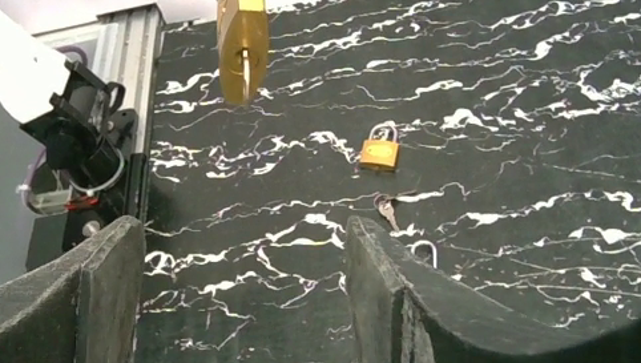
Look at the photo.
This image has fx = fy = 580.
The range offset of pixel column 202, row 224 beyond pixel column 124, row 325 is 47.8 centimeters.
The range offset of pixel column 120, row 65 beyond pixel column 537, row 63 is 10.7 centimeters.
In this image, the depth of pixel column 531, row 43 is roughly 68.7 centimeters.
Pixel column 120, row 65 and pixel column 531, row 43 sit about 53.0 centimeters from each other.
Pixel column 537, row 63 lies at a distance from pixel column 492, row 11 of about 10.3 centimeters.
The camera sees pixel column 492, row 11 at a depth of 72.8 centimeters.
